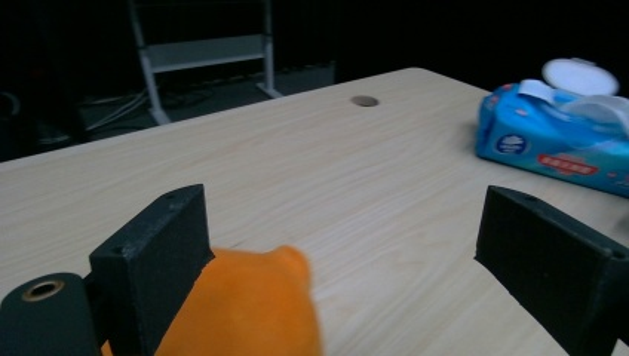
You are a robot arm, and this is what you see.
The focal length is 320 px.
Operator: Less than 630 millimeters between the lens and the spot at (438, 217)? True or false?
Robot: true
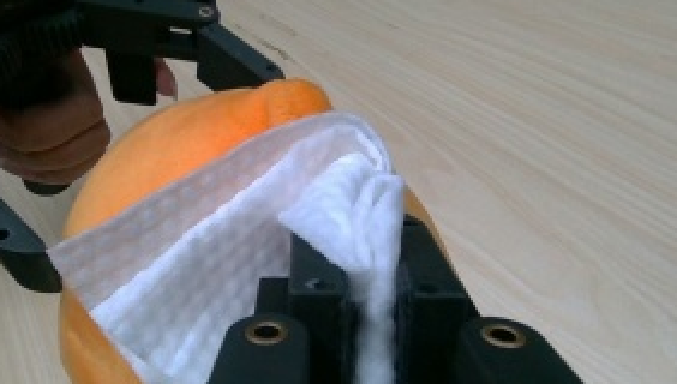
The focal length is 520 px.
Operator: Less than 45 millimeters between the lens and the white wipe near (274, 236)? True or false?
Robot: false
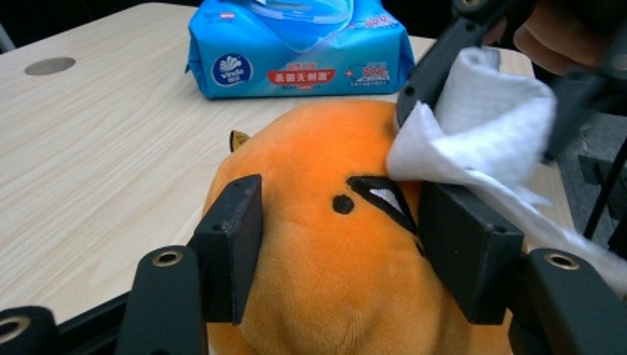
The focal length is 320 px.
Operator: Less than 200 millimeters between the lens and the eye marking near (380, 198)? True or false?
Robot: true
